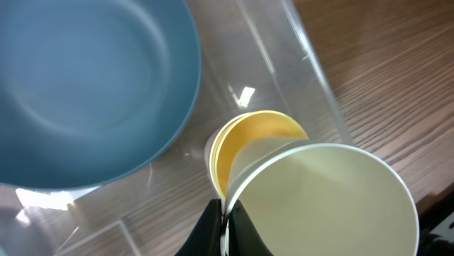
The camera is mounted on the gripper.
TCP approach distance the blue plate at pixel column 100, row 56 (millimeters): 155
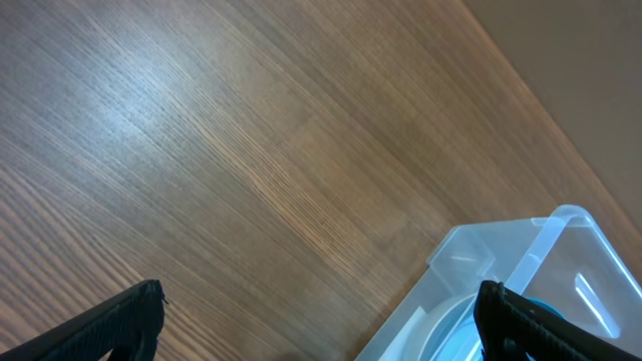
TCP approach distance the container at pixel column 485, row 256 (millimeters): 184
